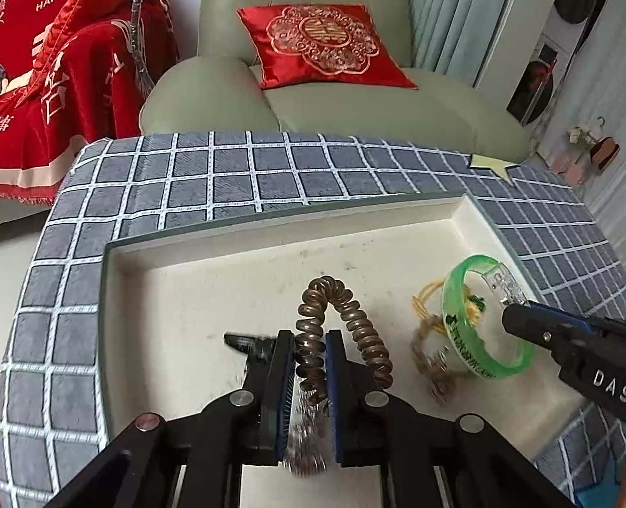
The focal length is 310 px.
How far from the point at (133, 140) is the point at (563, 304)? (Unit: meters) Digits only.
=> 0.484
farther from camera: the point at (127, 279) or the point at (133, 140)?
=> point at (133, 140)
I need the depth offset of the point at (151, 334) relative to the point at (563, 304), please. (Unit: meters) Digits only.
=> -0.074
